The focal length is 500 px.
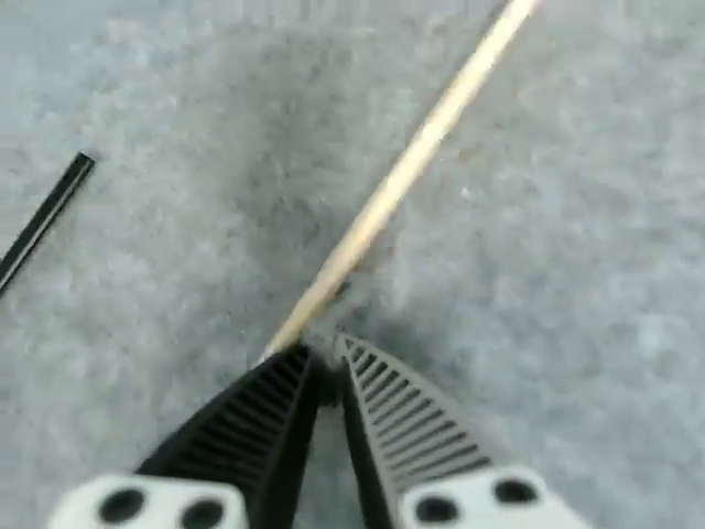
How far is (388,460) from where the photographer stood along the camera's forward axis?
84 millimetres

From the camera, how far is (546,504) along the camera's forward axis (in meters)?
0.07

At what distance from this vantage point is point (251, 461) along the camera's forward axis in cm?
8.7

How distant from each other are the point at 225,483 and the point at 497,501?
43 millimetres

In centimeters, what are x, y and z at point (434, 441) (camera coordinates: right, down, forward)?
(1.4, 3.1, 8.8)

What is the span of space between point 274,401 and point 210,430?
0.050 ft

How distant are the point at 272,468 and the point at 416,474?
25 millimetres

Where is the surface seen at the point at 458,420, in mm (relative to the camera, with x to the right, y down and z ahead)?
(20, 29, 93)

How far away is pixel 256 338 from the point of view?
0.14m

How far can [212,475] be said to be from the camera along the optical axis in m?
0.08

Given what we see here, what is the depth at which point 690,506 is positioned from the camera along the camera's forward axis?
0.364ft

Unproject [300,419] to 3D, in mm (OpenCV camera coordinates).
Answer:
(-11, 34, 108)

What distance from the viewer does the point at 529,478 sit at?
0.250 feet

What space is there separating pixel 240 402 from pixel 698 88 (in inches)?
5.06

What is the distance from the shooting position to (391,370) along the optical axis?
0.352 ft

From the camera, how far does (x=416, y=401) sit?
9.8 centimetres
